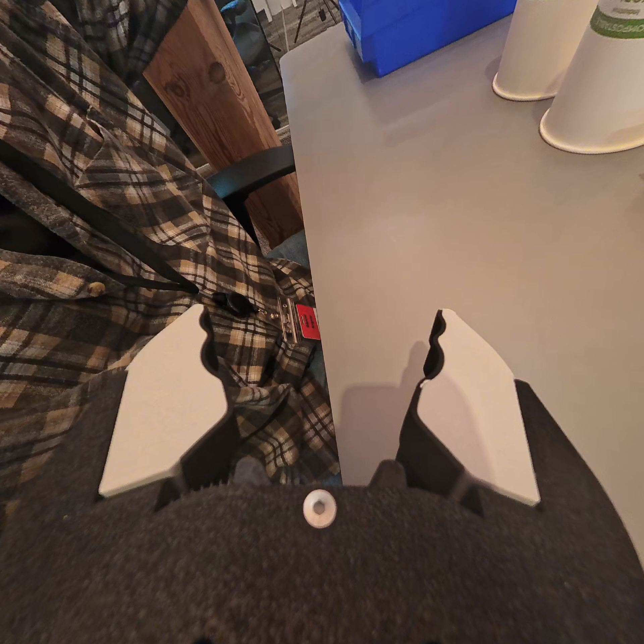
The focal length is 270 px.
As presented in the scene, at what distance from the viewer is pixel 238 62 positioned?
664mm

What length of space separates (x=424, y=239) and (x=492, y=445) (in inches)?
8.37

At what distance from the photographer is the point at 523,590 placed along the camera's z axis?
41 mm

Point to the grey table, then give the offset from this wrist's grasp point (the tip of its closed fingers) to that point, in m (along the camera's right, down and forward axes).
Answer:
[453, 226], offset (0.116, -0.075, 0.095)

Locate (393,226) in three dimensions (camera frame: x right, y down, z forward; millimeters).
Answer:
(69, -92, 261)

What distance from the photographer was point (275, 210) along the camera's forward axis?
2.958 feet

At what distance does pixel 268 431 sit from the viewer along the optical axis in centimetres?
29.3

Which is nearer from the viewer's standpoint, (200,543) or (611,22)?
(200,543)

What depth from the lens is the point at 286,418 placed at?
1.027ft

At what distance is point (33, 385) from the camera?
176 mm

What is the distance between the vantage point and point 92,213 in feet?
0.710

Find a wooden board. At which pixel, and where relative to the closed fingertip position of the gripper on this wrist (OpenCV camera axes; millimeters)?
(216,104), offset (-249, -501, 491)

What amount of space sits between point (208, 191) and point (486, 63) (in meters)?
0.378

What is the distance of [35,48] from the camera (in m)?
0.229

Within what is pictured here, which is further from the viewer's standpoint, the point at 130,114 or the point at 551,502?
the point at 130,114

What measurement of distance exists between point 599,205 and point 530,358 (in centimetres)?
13.6

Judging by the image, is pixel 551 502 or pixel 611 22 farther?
pixel 611 22

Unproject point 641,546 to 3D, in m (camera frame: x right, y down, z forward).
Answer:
(0.148, 0.104, 0.125)

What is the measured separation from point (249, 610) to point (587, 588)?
5.4cm

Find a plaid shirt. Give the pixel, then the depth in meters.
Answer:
(122, 209), 0.250 meters
